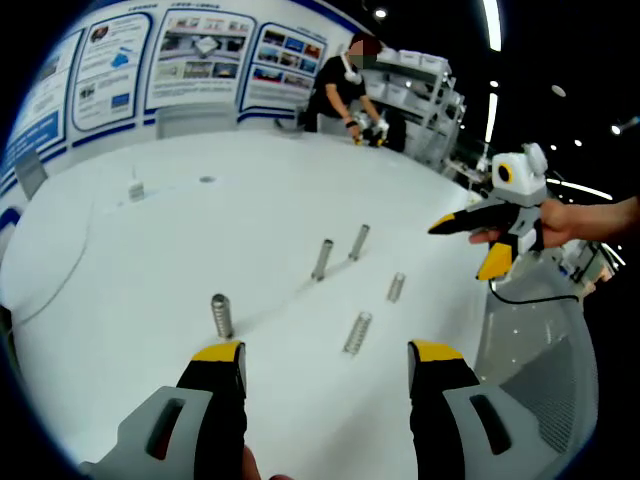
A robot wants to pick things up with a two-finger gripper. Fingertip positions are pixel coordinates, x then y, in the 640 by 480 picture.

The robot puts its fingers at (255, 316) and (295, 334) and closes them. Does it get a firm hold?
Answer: No

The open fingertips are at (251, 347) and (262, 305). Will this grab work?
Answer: No

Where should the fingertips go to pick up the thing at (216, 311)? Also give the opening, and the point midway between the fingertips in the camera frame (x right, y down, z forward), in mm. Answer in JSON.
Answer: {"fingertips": [[205, 310], [242, 329]], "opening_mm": 38, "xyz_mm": [-86, 64, 159]}

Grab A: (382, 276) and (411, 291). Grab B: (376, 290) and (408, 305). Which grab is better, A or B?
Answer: A

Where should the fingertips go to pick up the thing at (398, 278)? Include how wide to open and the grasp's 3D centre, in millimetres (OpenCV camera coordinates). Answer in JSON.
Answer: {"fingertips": [[384, 279], [407, 292]], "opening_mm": 38, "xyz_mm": [102, 59, 284]}

